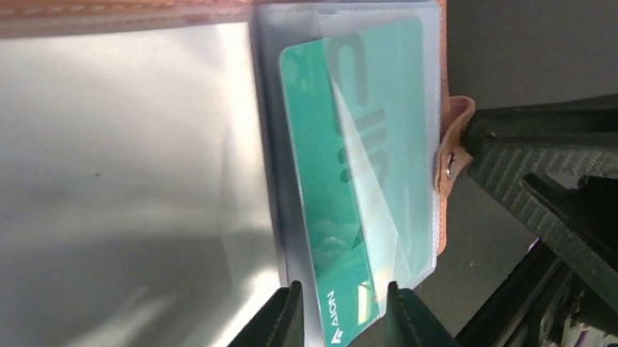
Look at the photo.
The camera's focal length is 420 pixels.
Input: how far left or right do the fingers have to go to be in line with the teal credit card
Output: Right by 0.003 metres
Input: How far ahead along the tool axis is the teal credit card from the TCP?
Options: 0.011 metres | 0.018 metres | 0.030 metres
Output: 0.030 metres
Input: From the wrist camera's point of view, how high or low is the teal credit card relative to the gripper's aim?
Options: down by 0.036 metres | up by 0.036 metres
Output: up by 0.036 metres
